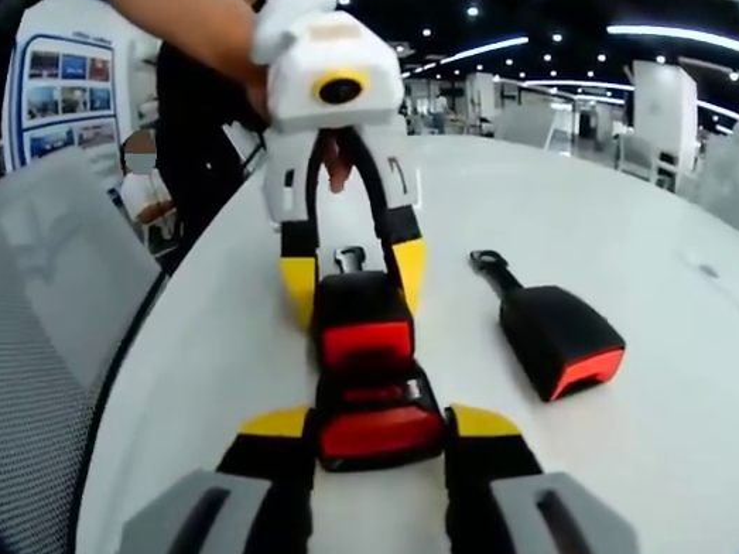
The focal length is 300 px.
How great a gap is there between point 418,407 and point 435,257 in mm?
170

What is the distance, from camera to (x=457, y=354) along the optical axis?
15.8 cm

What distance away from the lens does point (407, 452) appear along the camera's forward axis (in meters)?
0.10

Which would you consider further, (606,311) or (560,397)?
(606,311)

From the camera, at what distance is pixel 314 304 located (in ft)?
0.55

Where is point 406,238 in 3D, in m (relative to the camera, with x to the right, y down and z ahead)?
(0.022, -0.024, 0.181)

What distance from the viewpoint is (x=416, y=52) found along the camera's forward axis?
15.739 feet

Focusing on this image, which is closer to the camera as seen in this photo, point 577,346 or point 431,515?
point 431,515

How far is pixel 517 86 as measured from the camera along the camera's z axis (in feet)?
15.02

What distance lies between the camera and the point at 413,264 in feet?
0.60

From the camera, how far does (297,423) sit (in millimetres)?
92

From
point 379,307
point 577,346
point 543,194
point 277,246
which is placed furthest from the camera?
point 543,194

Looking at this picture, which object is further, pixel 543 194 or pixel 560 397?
pixel 543 194

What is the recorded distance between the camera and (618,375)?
12.1 centimetres

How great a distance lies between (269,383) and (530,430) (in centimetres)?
13.3

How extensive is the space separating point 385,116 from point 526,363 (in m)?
0.16

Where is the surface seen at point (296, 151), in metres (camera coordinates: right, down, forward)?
(-0.044, -0.075, 0.165)

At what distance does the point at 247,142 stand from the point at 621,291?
123.8cm

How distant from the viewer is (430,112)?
5244 mm

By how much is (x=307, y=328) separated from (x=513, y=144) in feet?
4.18

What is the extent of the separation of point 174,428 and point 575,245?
37.1cm

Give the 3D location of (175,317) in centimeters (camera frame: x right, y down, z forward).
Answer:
(-15.7, 3.2, 20.4)

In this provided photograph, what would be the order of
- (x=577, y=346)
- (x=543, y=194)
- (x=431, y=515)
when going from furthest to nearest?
1. (x=543, y=194)
2. (x=577, y=346)
3. (x=431, y=515)
